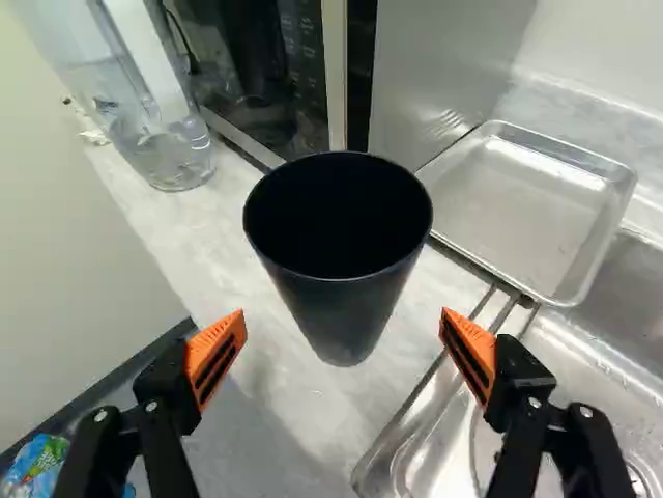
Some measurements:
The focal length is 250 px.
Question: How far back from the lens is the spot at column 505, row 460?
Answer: approx. 8.3 cm

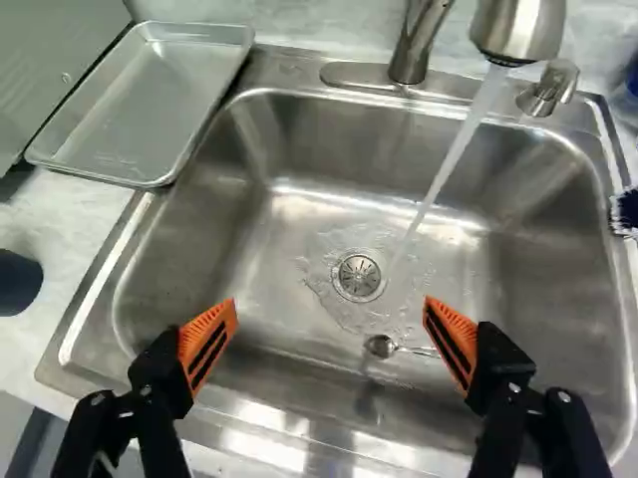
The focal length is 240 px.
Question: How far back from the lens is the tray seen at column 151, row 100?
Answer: approx. 34.3 cm

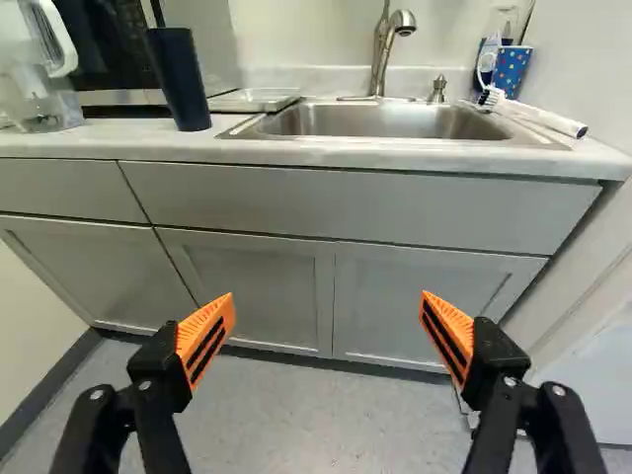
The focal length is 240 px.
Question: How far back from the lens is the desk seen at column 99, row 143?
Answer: approx. 42.9 cm

